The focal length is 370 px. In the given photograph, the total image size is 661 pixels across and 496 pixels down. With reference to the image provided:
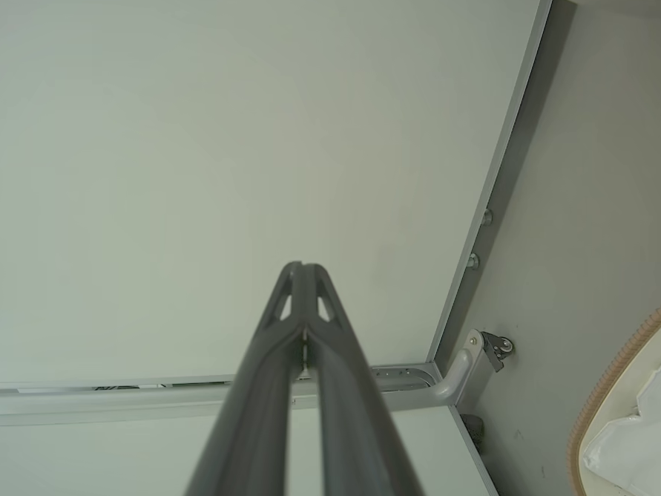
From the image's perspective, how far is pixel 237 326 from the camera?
0.789m

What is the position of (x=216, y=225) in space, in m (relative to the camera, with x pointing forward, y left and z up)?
(0.650, 0.209, 0.041)

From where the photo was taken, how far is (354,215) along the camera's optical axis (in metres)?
0.694

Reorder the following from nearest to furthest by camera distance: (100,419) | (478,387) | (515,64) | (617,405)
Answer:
(617,405) → (515,64) → (100,419) → (478,387)

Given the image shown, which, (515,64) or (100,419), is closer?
(515,64)

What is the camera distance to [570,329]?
62.1 centimetres

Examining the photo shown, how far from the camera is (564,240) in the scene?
24.69 inches

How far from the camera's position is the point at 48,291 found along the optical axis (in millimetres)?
653

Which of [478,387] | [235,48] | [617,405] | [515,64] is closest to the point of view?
[617,405]

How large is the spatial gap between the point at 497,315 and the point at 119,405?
32.77 inches

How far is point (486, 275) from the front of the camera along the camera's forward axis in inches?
33.17

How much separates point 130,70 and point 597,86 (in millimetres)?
681

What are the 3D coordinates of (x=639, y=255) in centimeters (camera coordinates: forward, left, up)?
(50.6, -40.3, -1.0)

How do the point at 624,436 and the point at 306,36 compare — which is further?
the point at 306,36

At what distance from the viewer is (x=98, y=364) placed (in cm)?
78.2

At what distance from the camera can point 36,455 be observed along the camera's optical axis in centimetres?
62.9

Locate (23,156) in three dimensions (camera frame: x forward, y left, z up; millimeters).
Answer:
(517, 484, 145)

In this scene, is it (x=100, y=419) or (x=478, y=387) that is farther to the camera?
(x=478, y=387)

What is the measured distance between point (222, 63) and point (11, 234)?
0.479 meters

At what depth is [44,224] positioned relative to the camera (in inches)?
22.91

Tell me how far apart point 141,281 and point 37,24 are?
0.445m

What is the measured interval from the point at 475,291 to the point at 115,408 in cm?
84.4

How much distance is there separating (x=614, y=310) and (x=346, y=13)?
1.852ft
